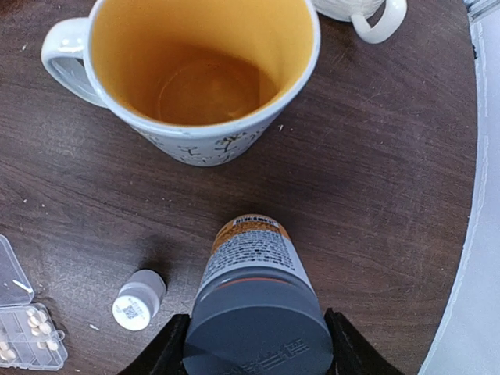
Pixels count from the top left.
Prompt: If the gripper moved sideways into the cream mug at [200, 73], which side of the gripper, right or left, would trail behind the contact, as the camera sees it?
Response: Right.

Prompt: In OpenGL-style texture coordinates with v = 0 at the bottom of the image, which has the smaller v, the cream mug or the white cap at [136, 306]?
Response: The white cap.

